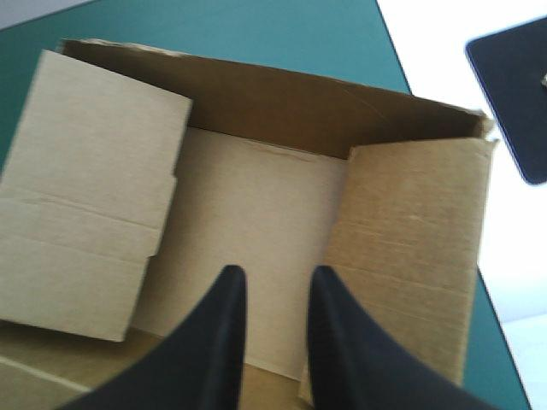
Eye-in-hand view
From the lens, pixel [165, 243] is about 0.359 meters away.
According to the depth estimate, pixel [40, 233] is 0.264 meters from the camera.
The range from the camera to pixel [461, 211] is 0.221 meters.
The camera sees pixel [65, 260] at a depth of 0.266 meters.
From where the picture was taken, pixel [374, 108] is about 0.263 meters away.
